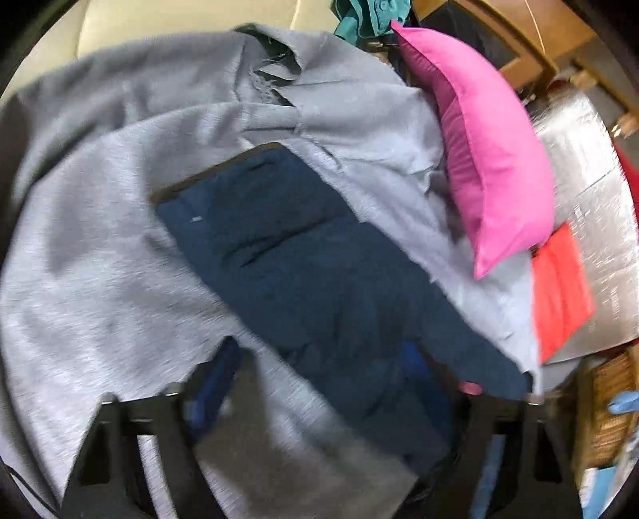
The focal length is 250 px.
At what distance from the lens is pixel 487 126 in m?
0.196

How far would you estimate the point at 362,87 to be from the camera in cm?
21.4

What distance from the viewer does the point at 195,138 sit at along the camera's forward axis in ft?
0.412

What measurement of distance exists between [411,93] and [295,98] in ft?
0.555

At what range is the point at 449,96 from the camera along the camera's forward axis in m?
0.223

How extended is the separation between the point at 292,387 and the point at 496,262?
10.38 inches

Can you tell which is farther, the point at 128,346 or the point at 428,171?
the point at 428,171

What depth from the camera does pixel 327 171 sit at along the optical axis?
0.648 feet

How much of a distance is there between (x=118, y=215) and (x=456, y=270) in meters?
0.312

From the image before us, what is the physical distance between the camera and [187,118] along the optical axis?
0.121 meters

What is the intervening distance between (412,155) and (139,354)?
34.1 cm

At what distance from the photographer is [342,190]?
0.196m

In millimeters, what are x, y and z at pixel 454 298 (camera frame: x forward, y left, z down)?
(234, -145, 27)

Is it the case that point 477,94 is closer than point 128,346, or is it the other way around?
point 128,346

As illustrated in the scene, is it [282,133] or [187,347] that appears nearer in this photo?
[187,347]

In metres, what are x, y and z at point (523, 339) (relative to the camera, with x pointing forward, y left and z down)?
(0.388, -0.454, 0.146)

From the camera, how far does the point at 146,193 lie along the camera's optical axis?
0.340ft

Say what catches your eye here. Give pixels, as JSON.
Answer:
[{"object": "jacket", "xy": [304, 256]}, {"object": "grey blanket", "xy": [88, 256]}]
